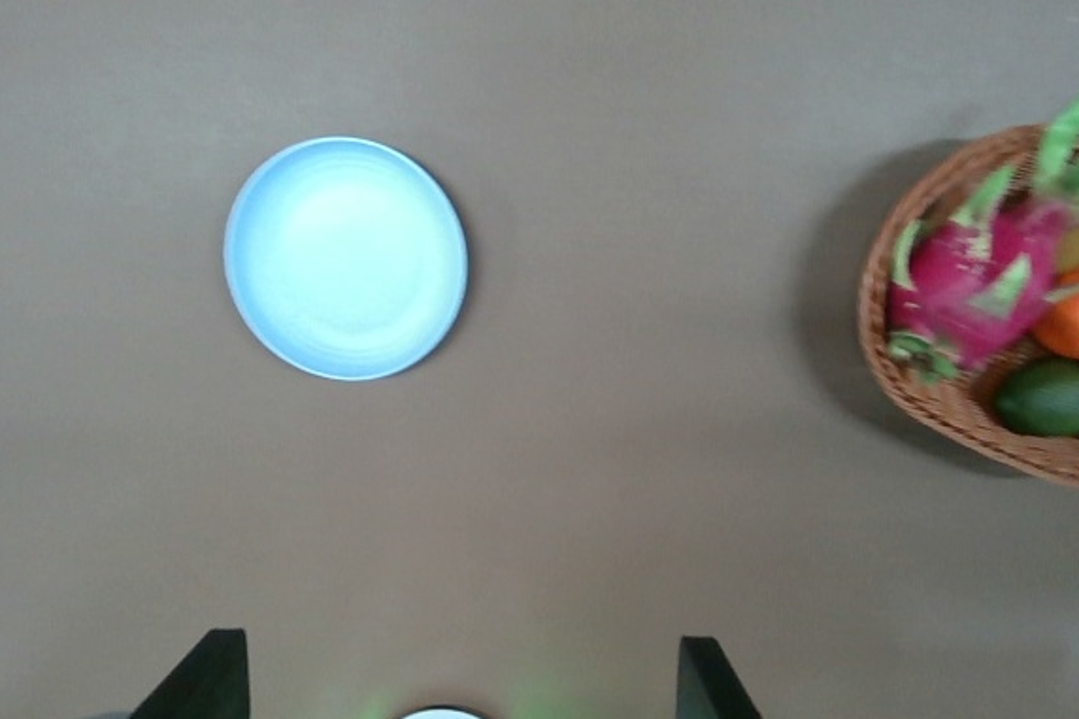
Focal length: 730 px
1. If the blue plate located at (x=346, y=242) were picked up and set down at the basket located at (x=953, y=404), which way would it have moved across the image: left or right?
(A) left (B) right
(B) right
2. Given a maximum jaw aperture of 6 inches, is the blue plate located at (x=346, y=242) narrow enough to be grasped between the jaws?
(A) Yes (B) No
(B) No
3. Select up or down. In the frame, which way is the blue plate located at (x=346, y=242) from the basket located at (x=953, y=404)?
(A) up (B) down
(A) up
